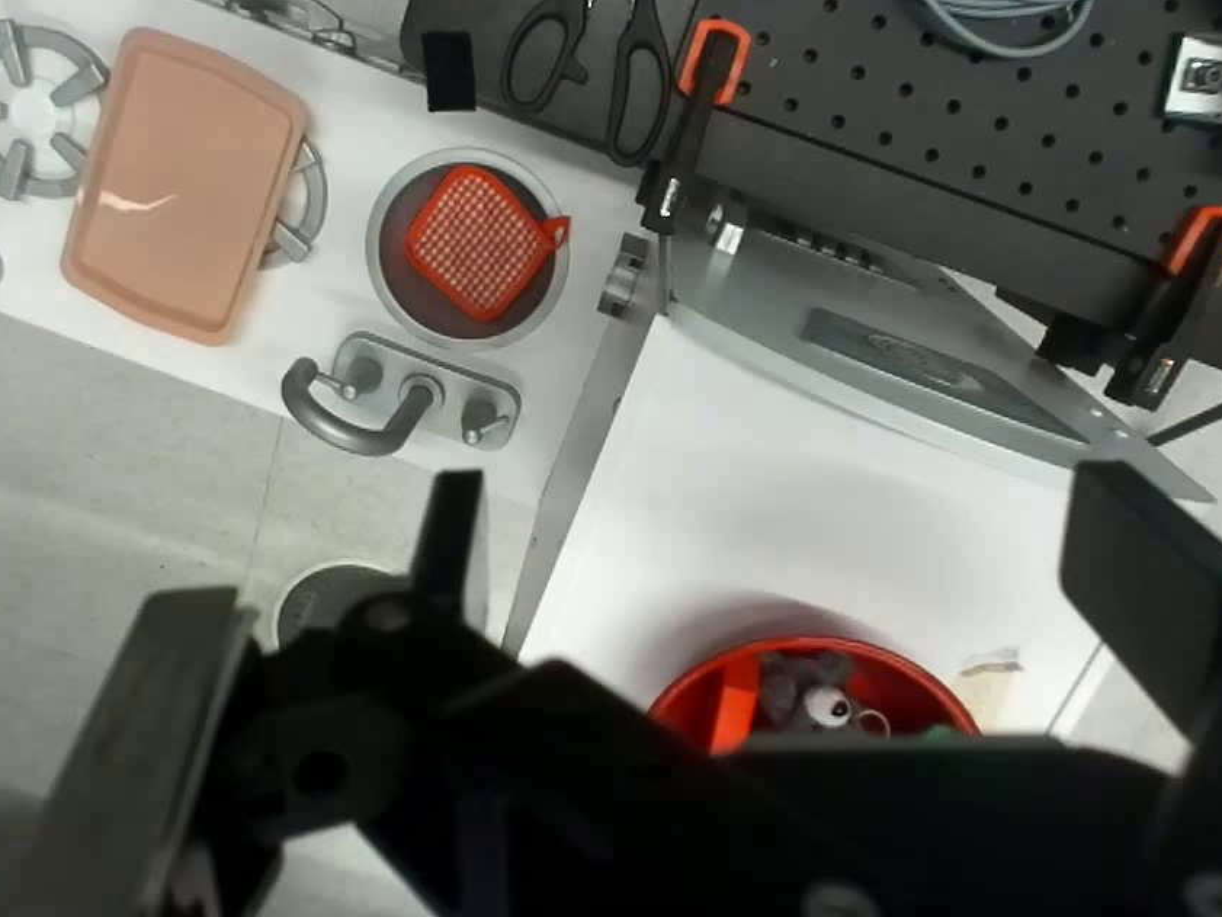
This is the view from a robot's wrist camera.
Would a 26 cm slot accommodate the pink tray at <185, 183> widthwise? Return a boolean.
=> True
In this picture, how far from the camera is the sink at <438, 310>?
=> 88.6 cm
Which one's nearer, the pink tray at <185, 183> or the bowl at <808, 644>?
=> The bowl
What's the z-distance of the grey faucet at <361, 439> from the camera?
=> 76.1 cm
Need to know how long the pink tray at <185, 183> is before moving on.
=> 22.7 cm
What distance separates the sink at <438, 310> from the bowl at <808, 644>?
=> 51.7 cm
